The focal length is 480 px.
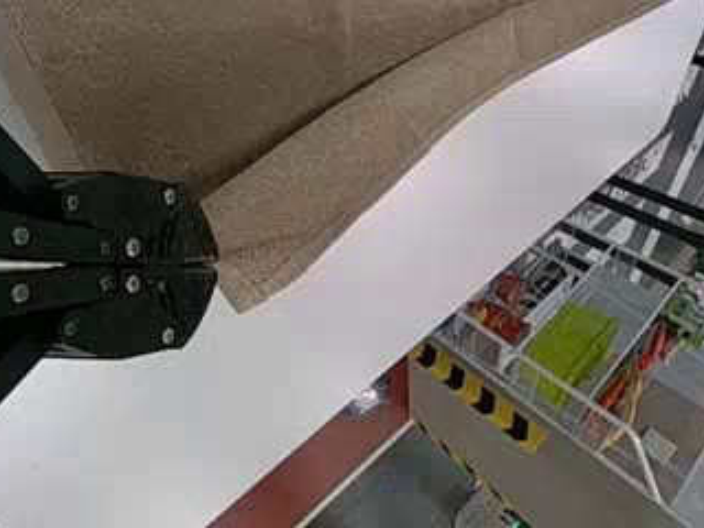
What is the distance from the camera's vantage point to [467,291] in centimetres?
70.2

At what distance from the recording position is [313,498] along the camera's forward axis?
2.717 meters

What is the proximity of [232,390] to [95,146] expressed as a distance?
25.8 cm

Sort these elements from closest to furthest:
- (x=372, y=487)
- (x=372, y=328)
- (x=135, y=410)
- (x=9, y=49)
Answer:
(x=9, y=49) → (x=135, y=410) → (x=372, y=328) → (x=372, y=487)

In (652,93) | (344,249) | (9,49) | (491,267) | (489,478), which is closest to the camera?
(9,49)

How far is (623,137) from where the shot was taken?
0.853 m

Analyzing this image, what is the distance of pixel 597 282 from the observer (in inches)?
86.43

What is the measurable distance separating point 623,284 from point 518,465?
3.308 ft

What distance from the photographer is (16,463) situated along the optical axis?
0.337 m

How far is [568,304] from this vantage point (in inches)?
70.00

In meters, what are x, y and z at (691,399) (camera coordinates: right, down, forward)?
(1.597, 0.637, 2.149)

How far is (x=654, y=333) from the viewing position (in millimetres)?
1655

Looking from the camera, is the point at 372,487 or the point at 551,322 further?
the point at 372,487

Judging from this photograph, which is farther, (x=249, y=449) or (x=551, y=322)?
(x=551, y=322)

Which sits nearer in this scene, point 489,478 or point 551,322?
point 551,322

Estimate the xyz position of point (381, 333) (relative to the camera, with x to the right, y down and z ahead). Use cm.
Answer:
(3.7, 8.6, 59.2)

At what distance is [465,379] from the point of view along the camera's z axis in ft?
7.681

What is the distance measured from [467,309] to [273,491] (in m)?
1.365

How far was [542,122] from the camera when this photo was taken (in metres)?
0.623

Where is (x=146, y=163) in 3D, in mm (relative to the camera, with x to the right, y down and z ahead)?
(-129, -63, 305)

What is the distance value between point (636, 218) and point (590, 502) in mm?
1391

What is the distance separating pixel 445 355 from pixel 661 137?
3075 mm

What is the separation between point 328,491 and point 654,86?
2681 mm
